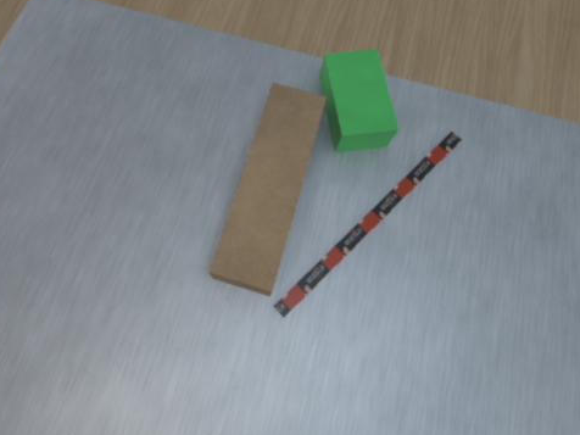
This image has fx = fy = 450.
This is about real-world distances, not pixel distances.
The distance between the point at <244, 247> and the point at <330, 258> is 9cm.
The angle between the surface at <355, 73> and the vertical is 90 degrees.
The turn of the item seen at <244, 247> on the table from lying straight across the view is 75 degrees.
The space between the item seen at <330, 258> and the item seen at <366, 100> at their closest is 4cm.
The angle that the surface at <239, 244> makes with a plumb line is 90 degrees.
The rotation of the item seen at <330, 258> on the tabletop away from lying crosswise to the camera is 44 degrees.
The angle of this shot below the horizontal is 74 degrees.
